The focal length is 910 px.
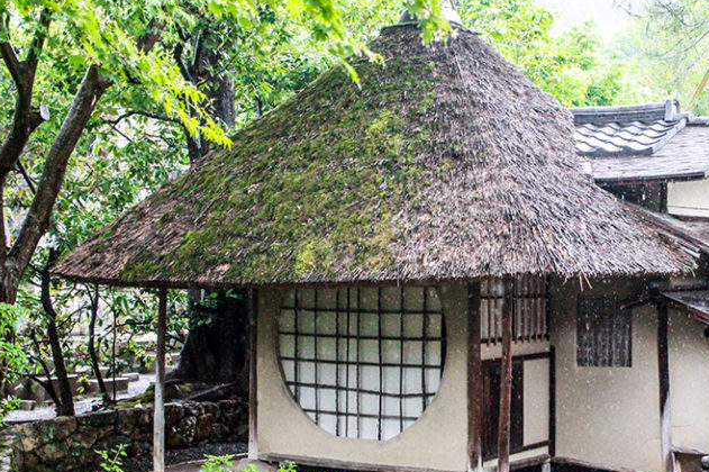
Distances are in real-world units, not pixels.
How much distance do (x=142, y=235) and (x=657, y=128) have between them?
21.5 ft

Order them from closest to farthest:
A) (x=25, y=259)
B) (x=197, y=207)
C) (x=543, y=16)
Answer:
(x=25, y=259) < (x=197, y=207) < (x=543, y=16)

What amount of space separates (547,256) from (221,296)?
6723mm

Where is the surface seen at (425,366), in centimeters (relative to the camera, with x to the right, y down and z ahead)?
(75, 137, 952)

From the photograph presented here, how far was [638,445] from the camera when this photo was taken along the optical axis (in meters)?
9.77

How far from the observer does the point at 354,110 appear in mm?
10641

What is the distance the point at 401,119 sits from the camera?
1009 centimetres

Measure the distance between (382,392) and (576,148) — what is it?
385cm

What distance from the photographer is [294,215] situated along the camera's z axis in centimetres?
959

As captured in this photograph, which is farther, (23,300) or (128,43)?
(23,300)

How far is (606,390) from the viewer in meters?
10.0

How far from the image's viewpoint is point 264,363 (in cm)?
1051

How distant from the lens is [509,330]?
884 cm

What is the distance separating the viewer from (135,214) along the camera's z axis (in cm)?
1115

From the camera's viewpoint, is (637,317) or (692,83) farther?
(692,83)

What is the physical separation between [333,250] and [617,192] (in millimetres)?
3742

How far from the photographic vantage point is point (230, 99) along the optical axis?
547 inches

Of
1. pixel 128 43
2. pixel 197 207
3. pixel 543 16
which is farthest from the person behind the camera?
pixel 543 16

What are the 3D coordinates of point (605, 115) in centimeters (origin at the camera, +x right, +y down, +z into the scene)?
(339, -164, 1215)

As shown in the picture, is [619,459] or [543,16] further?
[543,16]

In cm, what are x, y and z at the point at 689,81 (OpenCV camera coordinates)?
(819, -379, 2182)

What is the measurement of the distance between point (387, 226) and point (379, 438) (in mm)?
2442

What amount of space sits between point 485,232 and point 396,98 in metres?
2.76
